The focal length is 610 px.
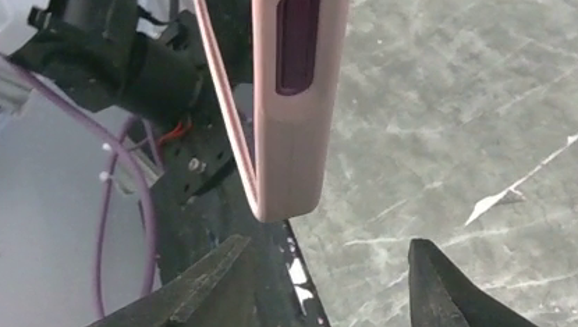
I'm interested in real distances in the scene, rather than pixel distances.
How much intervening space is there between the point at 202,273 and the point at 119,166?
0.471 m

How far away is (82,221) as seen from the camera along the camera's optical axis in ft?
1.921

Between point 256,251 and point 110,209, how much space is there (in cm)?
19.9

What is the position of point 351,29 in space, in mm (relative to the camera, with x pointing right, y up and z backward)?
(45, 95, -430)

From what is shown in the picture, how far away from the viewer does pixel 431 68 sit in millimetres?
367

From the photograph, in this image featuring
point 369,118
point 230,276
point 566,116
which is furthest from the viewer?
point 369,118

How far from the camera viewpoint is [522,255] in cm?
28.6

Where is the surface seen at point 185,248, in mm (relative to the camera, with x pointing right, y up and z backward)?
(-76, -64, -463)

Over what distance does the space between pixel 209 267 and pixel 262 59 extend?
0.186ft

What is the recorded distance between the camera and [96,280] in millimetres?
534

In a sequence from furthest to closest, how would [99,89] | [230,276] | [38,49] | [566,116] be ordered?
[99,89] > [38,49] > [566,116] > [230,276]

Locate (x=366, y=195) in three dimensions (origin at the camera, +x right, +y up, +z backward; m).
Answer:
(0.048, -0.020, -0.366)

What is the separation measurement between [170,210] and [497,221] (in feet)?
0.911

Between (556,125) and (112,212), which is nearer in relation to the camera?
(556,125)

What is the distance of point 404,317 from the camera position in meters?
0.318

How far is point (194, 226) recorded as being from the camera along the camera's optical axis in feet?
1.526

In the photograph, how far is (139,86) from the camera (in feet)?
1.561

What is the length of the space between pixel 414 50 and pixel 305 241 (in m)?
0.140

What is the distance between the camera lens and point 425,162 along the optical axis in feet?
1.134

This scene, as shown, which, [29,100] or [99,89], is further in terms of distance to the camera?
[29,100]

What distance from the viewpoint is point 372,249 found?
1.144ft

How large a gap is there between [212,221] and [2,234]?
1.171 feet

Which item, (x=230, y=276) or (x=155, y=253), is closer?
(x=230, y=276)
